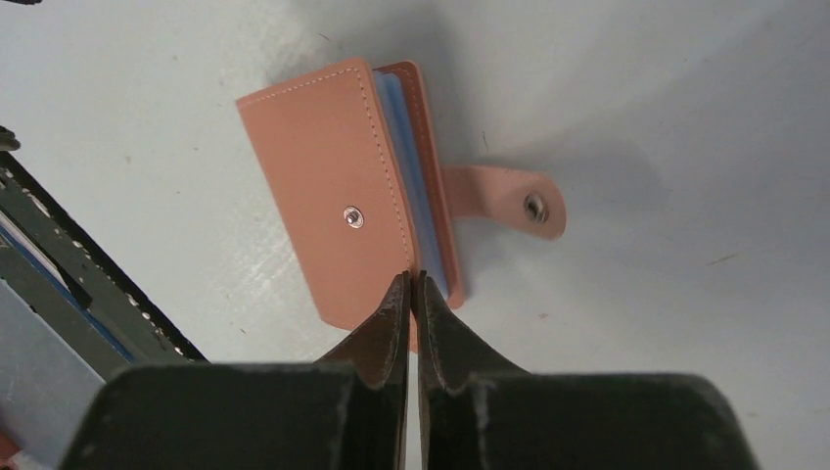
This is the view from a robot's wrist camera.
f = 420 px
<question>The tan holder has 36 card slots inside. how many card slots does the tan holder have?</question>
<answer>36 card slots</answer>
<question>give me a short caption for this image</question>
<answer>A gripper reaches down to a tan card holder with its strap open on a pale surface.</answer>
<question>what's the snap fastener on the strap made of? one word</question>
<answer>Metal</answer>
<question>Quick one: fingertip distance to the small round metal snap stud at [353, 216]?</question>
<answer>3.3 centimeters</answer>
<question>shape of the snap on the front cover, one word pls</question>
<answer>Round</answer>
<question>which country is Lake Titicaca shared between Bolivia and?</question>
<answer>Bolivia shares Lake Titicaca with Peru.</answer>
